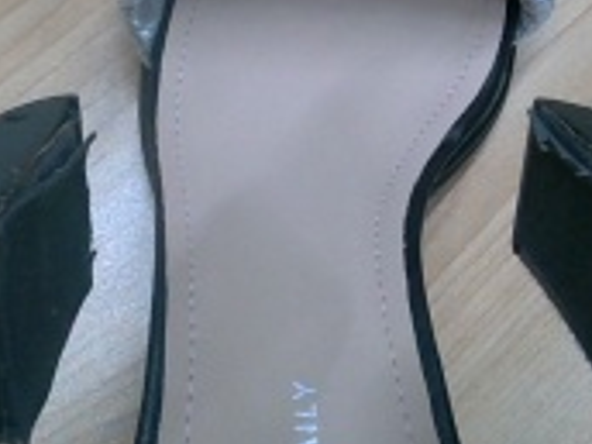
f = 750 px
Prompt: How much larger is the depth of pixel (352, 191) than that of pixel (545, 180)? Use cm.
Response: 4.3

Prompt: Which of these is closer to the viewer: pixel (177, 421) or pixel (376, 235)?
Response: pixel (177, 421)

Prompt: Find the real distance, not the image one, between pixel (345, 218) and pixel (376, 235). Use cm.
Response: 0.7

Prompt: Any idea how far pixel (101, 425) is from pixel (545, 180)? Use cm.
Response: 10.0

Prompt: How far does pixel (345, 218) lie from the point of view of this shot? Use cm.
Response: 14.2

